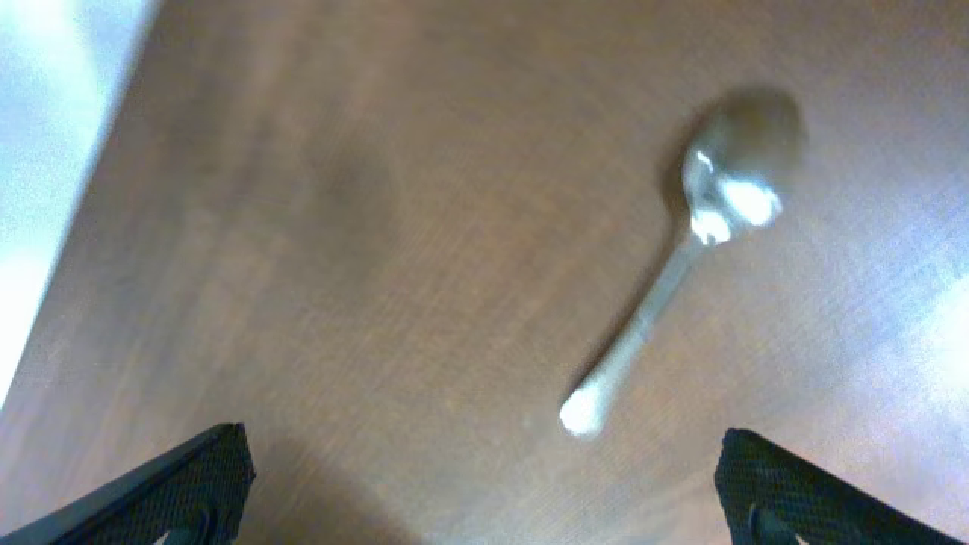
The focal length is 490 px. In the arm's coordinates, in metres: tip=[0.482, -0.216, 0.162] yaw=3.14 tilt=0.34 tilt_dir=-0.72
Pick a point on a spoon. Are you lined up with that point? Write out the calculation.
Spoon: pixel (742, 158)
Going straight down, the gripper lands at: (564, 274)
Error right in the picture ≈ 0.078 m
Error up in the picture ≈ 0.058 m
Picture right, in the arm's axes = (cos(yaw), sin(yaw)) = (cos(3.14), sin(3.14)) = (-1.000, 0.002)
Picture up, in the arm's axes = (-sin(yaw), cos(yaw)) = (-0.002, -1.000)
Move = error right * picture right + error up * picture up = 0.078 * (-1.000, 0.002) + 0.058 * (-0.002, -1.000) = (-0.078, -0.058) m
New position = tip + move = (0.482, -0.216) + (-0.078, -0.058) = (0.404, -0.274) m
Length of the move = sqrt((-0.078)^2 + (-0.058)^2) = 0.097 m
Lined up (within 0.02 m)? 0.097 >= 0.02, so no
